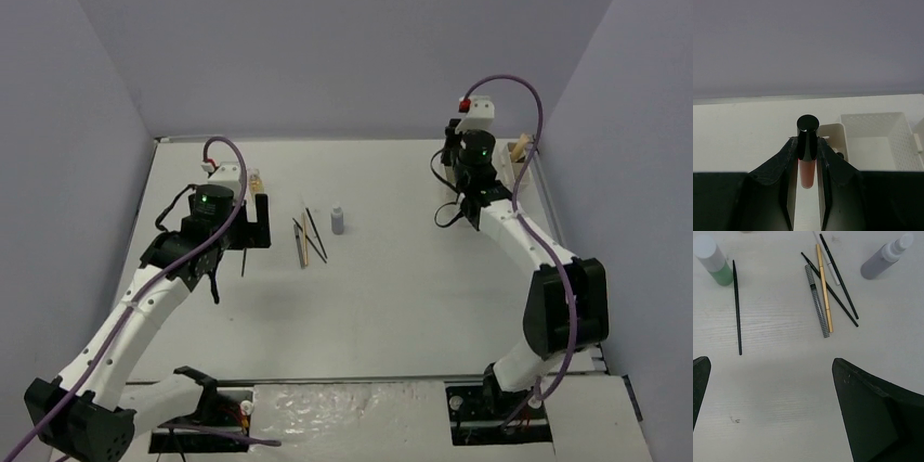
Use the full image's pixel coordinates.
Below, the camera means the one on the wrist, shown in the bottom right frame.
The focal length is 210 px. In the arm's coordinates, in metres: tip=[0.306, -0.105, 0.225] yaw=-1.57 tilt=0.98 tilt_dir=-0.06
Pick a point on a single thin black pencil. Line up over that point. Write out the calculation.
Single thin black pencil: pixel (737, 306)
Where the gripper would land: (765, 358)
Gap right in the picture ≈ -0.049 m
Gap up in the picture ≈ 0.086 m
Picture right, in the arm's axes = (cos(yaw), sin(yaw)) = (cos(-1.57), sin(-1.57)) = (0.001, -1.000)
Picture up, in the arm's axes = (-sin(yaw), cos(yaw)) = (1.000, 0.001)
Move = gap right × picture right + gap up × picture up = -0.049 × (0.001, -1.000) + 0.086 × (1.000, 0.001) = (0.086, 0.049) m
Target = tip + move = (0.306, -0.105) + (0.086, 0.049) = (0.392, -0.056) m
Length of the move = √(0.086² + 0.049²) = 0.099 m
Lined up already (within 0.02 m)? 0.099 ≥ 0.02, so no
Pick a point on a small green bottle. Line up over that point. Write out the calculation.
Small green bottle: pixel (713, 260)
Where the gripper would land: (765, 358)
Gap right in the picture ≈ -0.067 m
Gap up in the picture ≈ 0.118 m
Picture right, in the arm's axes = (cos(yaw), sin(yaw)) = (cos(-1.57), sin(-1.57)) = (0.001, -1.000)
Picture up, in the arm's axes = (-sin(yaw), cos(yaw)) = (1.000, 0.001)
Move = gap right × picture right + gap up × picture up = -0.067 × (0.001, -1.000) + 0.118 × (1.000, 0.001) = (0.118, 0.067) m
Target = tip + move = (0.306, -0.105) + (0.118, 0.067) = (0.424, -0.038) m
Length of the move = √(0.118² + 0.067²) = 0.136 m
Lined up already (within 0.02 m)? 0.136 ≥ 0.02, so no
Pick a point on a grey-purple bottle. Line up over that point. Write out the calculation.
Grey-purple bottle: pixel (885, 256)
Where the gripper would land: (765, 358)
Gap right in the picture ≈ 0.166 m
Gap up in the picture ≈ 0.145 m
Picture right, in the arm's axes = (cos(yaw), sin(yaw)) = (cos(-1.57), sin(-1.57)) = (0.001, -1.000)
Picture up, in the arm's axes = (-sin(yaw), cos(yaw)) = (1.000, 0.001)
Move = gap right × picture right + gap up × picture up = 0.166 × (0.001, -1.000) + 0.145 × (1.000, 0.001) = (0.145, -0.166) m
Target = tip + move = (0.306, -0.105) + (0.145, -0.166) = (0.451, -0.271) m
Length of the move = √(0.145² + (-0.166)²) = 0.220 m
Lined up already (within 0.02 m)? 0.220 ≥ 0.02, so no
